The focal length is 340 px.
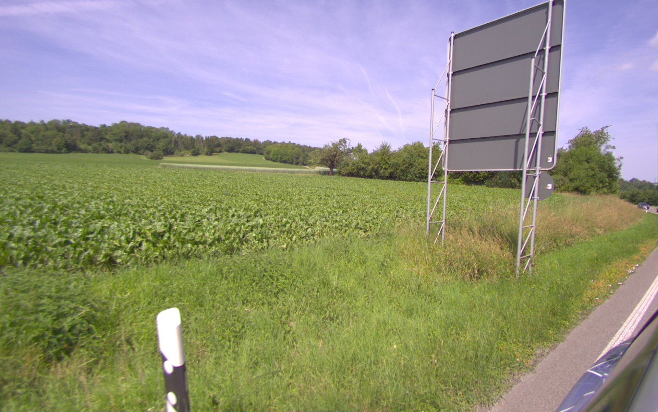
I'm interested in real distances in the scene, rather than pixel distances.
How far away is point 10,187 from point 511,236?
71.1 ft

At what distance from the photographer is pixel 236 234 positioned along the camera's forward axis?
7.66 m

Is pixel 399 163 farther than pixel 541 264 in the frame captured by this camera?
Yes

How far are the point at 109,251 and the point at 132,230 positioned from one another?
1.01m

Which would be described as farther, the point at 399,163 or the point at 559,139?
the point at 399,163

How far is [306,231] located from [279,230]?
842mm

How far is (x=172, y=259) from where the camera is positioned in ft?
18.8

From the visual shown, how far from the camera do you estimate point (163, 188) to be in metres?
22.9

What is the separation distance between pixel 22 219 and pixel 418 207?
1562 cm

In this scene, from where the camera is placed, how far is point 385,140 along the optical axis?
62127 mm

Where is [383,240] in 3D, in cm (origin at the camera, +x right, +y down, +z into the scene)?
(140, 87, 811)

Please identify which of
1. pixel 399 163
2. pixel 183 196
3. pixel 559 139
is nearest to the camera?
pixel 559 139

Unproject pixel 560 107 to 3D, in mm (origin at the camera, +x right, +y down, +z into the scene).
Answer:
(4645, -1793, 6712)

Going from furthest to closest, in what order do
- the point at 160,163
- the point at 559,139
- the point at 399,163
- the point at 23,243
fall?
1. the point at 160,163
2. the point at 399,163
3. the point at 559,139
4. the point at 23,243

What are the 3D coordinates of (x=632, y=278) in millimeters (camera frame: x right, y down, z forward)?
(6262, 1485, 6916)

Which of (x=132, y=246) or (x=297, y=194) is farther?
(x=297, y=194)

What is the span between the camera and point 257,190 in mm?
25451

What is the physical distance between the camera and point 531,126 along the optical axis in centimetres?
717

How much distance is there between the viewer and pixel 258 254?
661 cm

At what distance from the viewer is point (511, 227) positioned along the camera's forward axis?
31.5ft

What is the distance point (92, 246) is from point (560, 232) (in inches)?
493

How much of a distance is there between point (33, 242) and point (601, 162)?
62.0m

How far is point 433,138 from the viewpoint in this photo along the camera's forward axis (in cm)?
808
